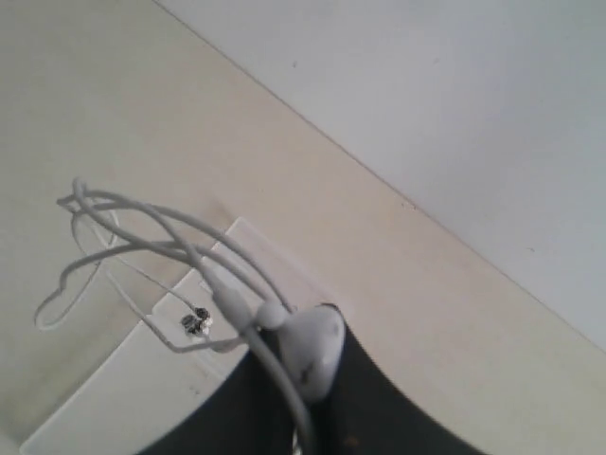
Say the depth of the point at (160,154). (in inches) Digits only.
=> 14.5
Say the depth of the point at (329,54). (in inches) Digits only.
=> 13.9
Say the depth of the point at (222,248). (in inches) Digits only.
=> 13.6
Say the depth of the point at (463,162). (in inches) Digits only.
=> 13.8
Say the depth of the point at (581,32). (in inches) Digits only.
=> 9.8
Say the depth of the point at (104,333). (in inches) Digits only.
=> 11.7
